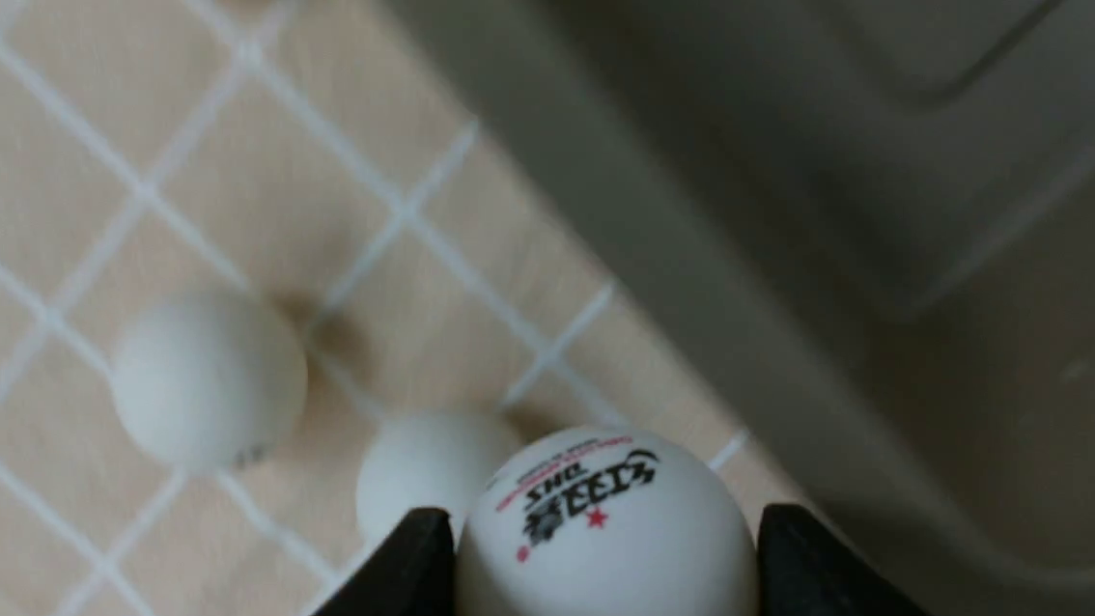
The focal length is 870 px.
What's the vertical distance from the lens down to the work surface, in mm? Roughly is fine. 194 mm
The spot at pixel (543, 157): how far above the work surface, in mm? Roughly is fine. 92 mm
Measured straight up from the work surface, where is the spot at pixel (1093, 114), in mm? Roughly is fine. 0 mm
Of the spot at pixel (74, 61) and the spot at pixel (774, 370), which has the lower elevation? the spot at pixel (74, 61)
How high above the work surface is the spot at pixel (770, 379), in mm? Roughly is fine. 91 mm
